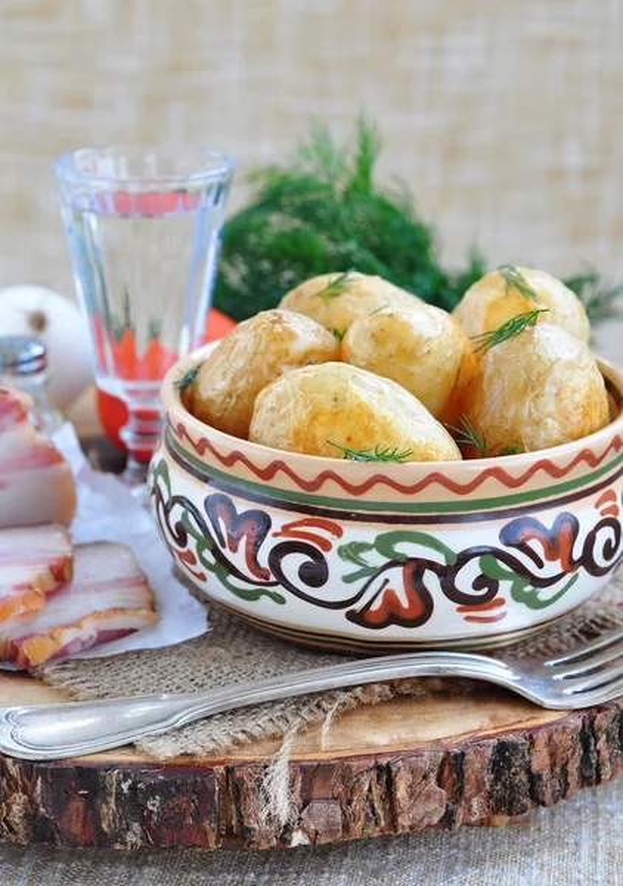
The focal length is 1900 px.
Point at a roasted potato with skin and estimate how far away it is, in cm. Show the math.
Position in the image: (347, 417)
Opposite edges: (256, 402), (449, 434)
Size in pixels = √((449 - 256)² + (434 - 402)²) = 196 px
Real size ≈ 5.4 cm
Depth = focal length × real size / size in pixels = 1900 × 5.4 / 196 = 52.3 cm
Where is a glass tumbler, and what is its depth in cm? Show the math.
Position in the image: (142, 268)
Opposite edges: (139, 486), (145, 149)
Size in pixels = √((145 - 139)² + (486 - 149)²) = 337 px
Real size ≈ 12.6 cm
Depth = focal length × real size / size in pixels = 1900 × 12.6 / 337 = 71.0 cm
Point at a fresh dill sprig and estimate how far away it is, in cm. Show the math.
Position in the image: (374, 454)
Opposite edges: (329, 445), (412, 454)
Size in pixels = √((412 - 329)² + (454 - 445)²) = 83 px
Real size ≈ 2.2 cm
Depth = focal length × real size / size in pixels = 1900 × 2.2 / 83 = 50.4 cm
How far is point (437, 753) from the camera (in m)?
0.506
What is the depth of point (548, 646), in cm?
55.9
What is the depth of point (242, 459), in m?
0.525
